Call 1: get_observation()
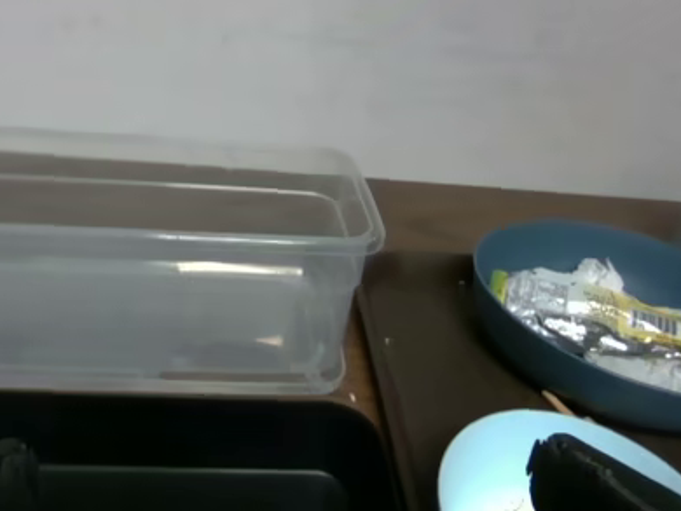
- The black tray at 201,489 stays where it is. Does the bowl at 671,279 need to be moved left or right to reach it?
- Left.
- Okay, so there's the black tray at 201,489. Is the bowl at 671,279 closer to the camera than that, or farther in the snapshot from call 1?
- Farther.
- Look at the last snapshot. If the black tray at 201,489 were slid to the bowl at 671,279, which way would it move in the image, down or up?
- Up.
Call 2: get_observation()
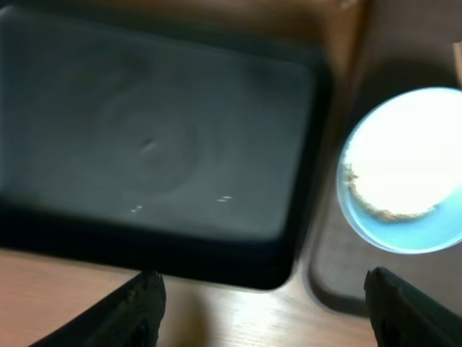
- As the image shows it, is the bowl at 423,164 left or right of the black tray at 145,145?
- Right.
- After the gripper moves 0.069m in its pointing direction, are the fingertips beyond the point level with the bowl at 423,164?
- No.
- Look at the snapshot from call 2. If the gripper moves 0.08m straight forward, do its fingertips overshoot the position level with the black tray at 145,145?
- No.
